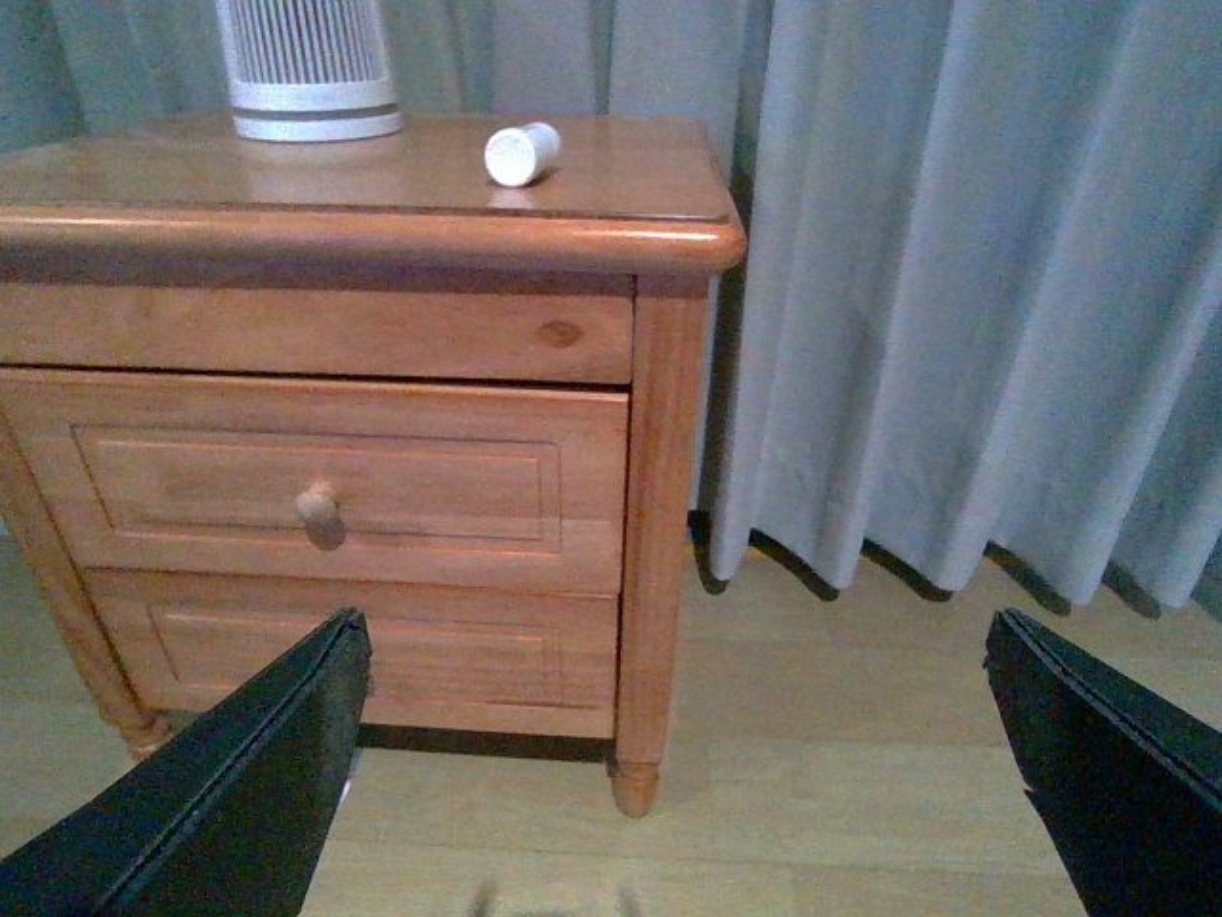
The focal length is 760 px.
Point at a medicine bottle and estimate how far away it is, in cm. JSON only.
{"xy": [520, 151], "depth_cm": 41.7}
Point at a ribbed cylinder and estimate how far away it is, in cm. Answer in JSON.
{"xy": [308, 79], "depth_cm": 55.3}
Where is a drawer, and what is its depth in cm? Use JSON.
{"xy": [327, 488], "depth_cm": 47.5}
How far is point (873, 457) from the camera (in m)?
0.80
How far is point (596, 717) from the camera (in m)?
0.59
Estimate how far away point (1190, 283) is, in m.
0.69
